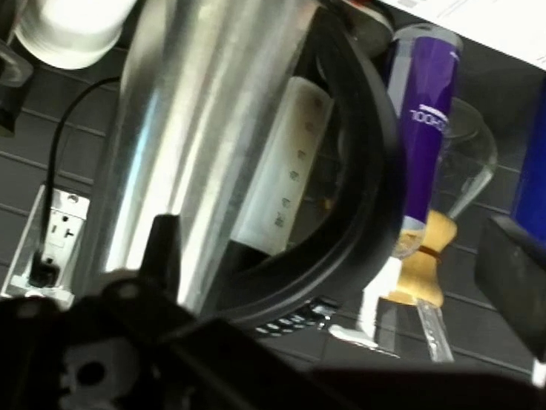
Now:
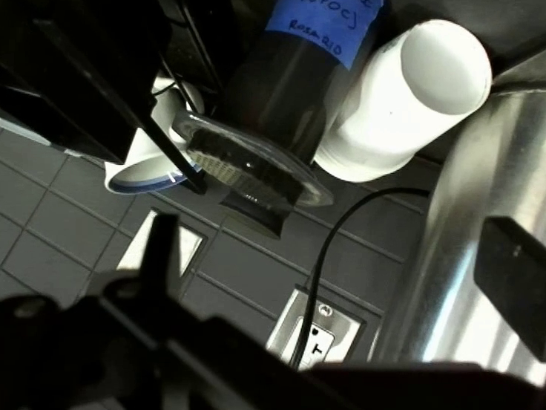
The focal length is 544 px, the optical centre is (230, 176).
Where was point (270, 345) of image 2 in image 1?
[25, 238]
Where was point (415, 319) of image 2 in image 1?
[118, 162]
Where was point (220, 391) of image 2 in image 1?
on the gripper
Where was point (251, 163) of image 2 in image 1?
out of view
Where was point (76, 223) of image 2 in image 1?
out of view
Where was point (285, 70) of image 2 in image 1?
out of view
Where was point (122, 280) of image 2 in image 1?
on the gripper
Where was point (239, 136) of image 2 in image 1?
out of view
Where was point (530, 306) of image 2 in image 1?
on the gripper
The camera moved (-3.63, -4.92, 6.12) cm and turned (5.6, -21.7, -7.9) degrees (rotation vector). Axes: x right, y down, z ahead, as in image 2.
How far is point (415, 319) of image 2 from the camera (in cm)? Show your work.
Match in image 1: (118, 162)
Lens distortion: small
Corrected for the turn = (118, 162) rotated by (-5.6, 21.7, 7.9) degrees = (325, 215)
Parallax in y = 215 − 319 = -104 px
Pixels from centre = 215 − 176 = 39 px
Depth = (focal length × move down − pixels from centre × move ahead) ÷ parallax = (544 × (-4.92) − 39 × 6.12) ÷ (-104) = (-2676.48 − 238.68) ÷ (-104) = -2915.16 ÷ (-104) = 28.0 cm
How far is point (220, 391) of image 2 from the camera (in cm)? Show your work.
Match in image 1: it moves with the camera, so can't triangulate
Estimated depth ≈ 8.1 cm
